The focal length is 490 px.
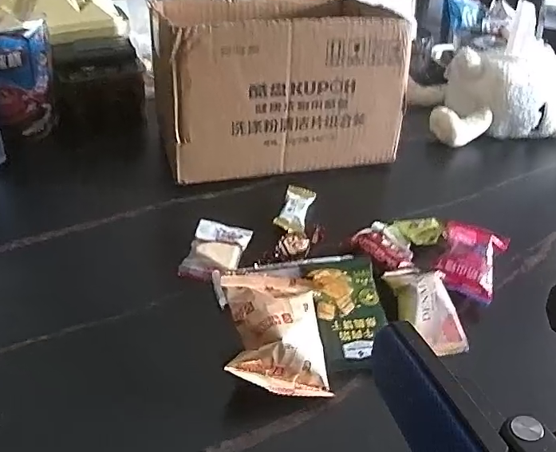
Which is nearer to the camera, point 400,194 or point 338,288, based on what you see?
point 338,288

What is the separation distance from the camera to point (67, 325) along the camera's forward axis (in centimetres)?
30.5

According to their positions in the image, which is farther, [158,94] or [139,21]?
[139,21]

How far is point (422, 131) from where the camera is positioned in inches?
23.25

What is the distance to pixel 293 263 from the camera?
1.183ft

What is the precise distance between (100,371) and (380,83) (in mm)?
347

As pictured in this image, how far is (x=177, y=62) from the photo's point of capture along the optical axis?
37.5cm

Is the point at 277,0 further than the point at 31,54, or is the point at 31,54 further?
the point at 277,0

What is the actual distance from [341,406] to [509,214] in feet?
0.946

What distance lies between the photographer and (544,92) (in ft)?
1.863

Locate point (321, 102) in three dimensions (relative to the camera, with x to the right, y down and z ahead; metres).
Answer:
(0.042, -0.111, 0.438)

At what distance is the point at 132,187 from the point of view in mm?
445

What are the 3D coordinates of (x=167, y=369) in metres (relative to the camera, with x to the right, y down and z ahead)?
(-0.066, 0.090, 0.290)

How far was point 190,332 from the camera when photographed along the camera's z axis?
31.6 centimetres

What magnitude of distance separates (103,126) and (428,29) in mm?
1589

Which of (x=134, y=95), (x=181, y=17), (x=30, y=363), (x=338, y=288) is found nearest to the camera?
(x=30, y=363)

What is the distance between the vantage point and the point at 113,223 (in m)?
0.400

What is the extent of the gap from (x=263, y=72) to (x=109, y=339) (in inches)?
9.81

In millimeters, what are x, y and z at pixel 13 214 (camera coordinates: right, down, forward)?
(-236, -8, 396)

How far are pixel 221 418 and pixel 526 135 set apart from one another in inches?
21.67

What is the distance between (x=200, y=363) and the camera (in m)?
0.297

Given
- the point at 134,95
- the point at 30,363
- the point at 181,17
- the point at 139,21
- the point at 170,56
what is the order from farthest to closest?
the point at 139,21
the point at 134,95
the point at 181,17
the point at 170,56
the point at 30,363

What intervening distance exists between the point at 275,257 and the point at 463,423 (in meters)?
0.302
